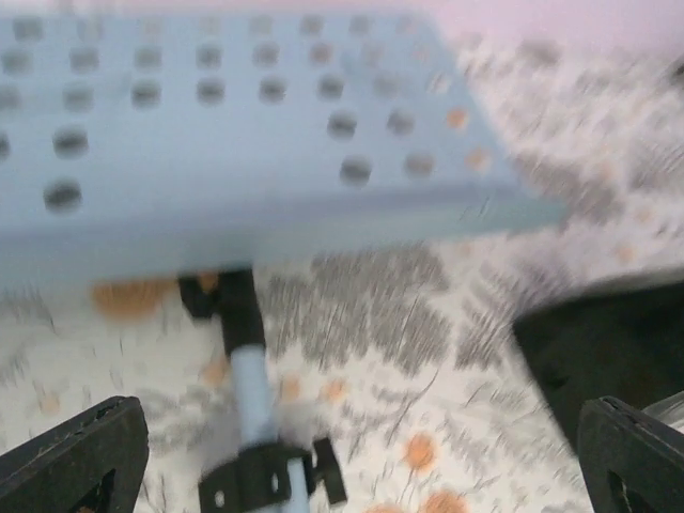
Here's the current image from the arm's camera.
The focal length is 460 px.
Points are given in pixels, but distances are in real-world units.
Q: The spot at (126, 326) to the spot at (625, 197), how far?
A: 18.0 inches
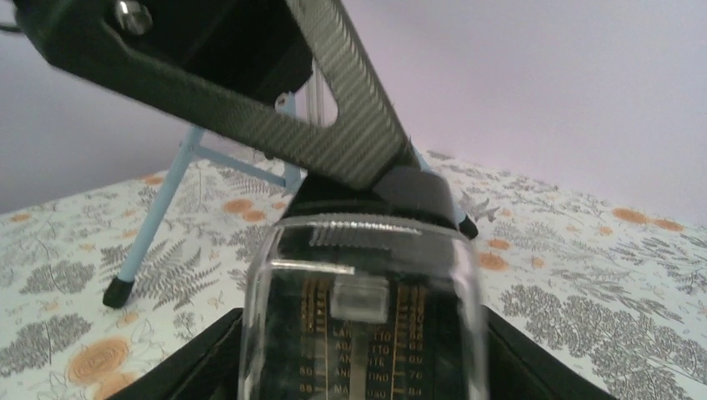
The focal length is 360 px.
Q: The spot at (117, 302) to the spot at (323, 290), how far?
A: 13.1 inches
